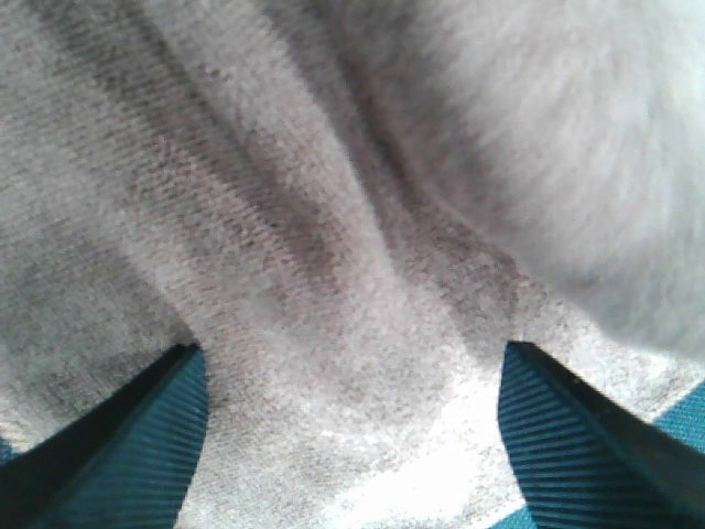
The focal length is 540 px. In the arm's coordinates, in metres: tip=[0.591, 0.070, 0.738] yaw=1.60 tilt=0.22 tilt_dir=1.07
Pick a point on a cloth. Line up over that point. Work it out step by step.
Cloth: at (332, 252)
Where the gripper would land: (345, 367)
Offset right in the picture ≈ -0.003 m
Offset up in the picture ≈ 0.029 m
Picture right, in the arm's axes = (cos(yaw), sin(yaw)) = (cos(1.60), sin(1.60)) = (-0.029, 1.000)
Picture up, in the arm's axes = (-sin(yaw), cos(yaw)) = (-1.000, -0.029)
Move = offset right × picture right + offset up × picture up = -0.003 × (-0.029, 1.000) + 0.029 × (-1.000, -0.029) = (-0.029, -0.004) m
Target = tip + move = (0.591, 0.070) + (-0.029, -0.004) = (0.562, 0.066) m
Length of the move = √((-0.029)² + (-0.004)²) = 0.029 m
Already lined up (within 0.02 m)? 0.029 ≥ 0.02, so no
